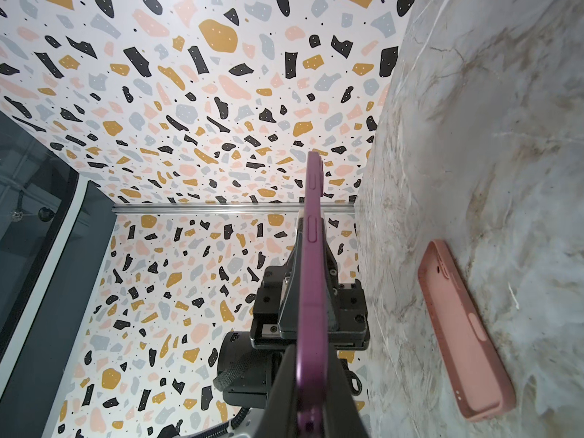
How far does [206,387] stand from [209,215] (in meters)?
0.545

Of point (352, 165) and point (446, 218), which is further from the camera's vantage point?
point (352, 165)

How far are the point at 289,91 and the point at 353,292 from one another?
459 millimetres

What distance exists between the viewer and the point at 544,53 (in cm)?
14.0

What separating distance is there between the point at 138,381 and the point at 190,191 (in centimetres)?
59.4

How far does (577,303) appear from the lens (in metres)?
0.122

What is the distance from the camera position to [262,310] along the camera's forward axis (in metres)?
0.223

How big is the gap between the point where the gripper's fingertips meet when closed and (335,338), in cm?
11.0

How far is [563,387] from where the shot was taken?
13.0 centimetres

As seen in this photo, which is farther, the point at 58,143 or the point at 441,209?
the point at 58,143

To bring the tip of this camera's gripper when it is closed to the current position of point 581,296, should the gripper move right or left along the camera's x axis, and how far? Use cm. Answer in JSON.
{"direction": "right", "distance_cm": 14.9}

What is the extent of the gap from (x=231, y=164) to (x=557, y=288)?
0.755 meters

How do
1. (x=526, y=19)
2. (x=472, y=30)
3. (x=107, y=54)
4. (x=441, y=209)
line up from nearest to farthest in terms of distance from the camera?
(x=526, y=19), (x=472, y=30), (x=441, y=209), (x=107, y=54)

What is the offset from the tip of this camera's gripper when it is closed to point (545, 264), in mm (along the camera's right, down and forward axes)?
(151, -23, 46)

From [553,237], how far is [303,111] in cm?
53.5

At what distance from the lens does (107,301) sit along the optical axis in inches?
37.03

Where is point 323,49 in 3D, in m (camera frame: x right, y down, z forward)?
(0.062, -0.304, 0.464)

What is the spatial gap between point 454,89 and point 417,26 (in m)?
0.161

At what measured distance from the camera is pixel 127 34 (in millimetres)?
475

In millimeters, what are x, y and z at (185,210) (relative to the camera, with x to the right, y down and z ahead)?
(-417, -34, 1016)

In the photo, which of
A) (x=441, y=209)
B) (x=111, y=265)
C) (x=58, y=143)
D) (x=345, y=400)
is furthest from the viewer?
(x=111, y=265)

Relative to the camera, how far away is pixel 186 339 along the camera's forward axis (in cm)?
84.7

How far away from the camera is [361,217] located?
2.421 ft

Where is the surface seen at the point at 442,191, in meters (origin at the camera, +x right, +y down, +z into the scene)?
(0.171, -0.030, 0.264)

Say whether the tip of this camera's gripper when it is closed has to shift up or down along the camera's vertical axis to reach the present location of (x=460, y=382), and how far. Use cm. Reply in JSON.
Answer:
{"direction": "down", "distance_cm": 10.1}

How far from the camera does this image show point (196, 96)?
57.9cm

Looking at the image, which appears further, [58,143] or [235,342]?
[58,143]
